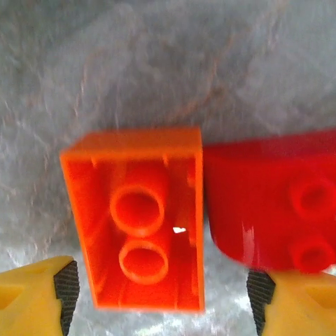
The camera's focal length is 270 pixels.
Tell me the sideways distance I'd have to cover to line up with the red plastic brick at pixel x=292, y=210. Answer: Probably 31 millimetres to the right.
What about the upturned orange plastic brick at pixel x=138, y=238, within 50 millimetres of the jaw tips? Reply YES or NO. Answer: YES
